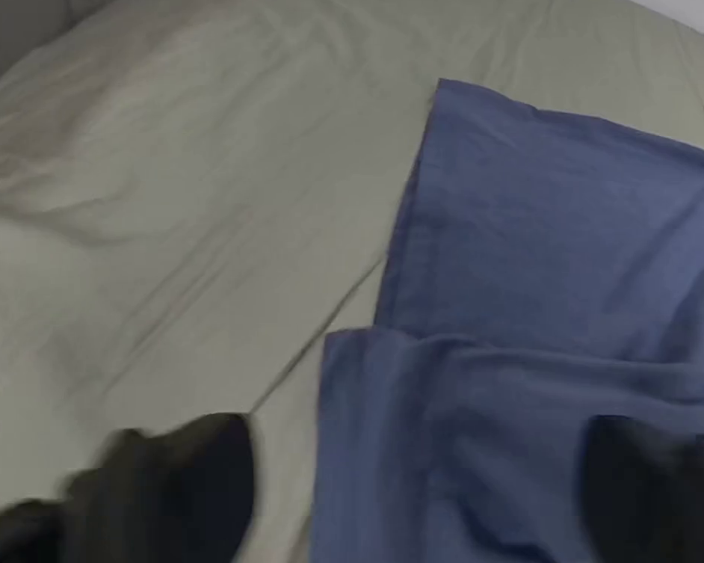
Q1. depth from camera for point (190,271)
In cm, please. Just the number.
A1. 24.0

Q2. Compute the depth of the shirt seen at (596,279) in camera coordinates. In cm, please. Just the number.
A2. 25.1

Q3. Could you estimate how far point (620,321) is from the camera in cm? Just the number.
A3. 23.1

